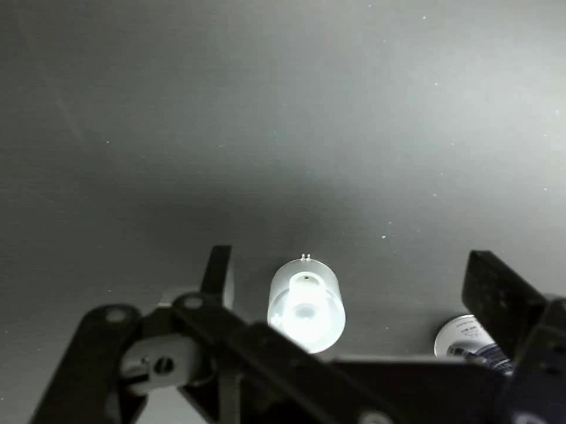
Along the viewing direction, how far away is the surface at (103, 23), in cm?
About 32.1 cm.
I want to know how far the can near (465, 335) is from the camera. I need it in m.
About 0.359 m.
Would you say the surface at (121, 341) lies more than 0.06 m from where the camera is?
Yes.
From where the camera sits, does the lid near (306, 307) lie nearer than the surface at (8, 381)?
Yes.
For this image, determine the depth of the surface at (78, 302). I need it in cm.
About 38.7 cm.
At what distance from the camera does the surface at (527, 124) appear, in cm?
About 33.8 cm.
